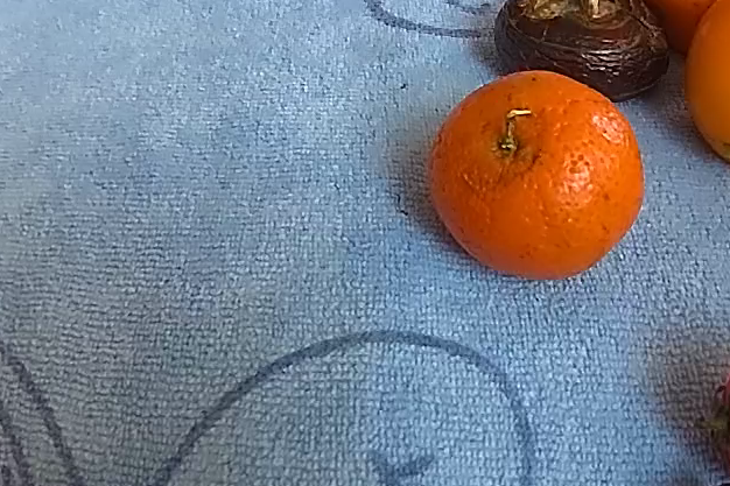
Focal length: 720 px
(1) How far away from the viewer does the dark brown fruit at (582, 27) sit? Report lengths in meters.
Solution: The camera is 0.149 m from the dark brown fruit at (582, 27).
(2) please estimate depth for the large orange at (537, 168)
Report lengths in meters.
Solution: It's 0.113 m away.
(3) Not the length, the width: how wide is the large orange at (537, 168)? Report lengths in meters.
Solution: 0.036 m
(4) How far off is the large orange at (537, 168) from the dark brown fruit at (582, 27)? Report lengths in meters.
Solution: Roughly 0.056 m in a straight line.
